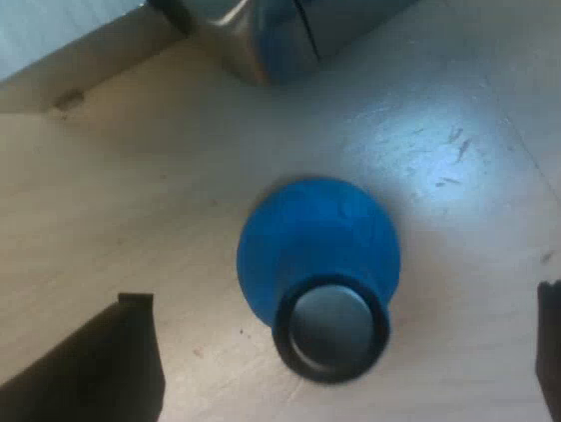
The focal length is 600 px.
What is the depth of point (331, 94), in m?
0.19
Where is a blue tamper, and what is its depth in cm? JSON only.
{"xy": [317, 252], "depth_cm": 14.8}
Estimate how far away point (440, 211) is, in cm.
19.6
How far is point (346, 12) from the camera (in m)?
0.15
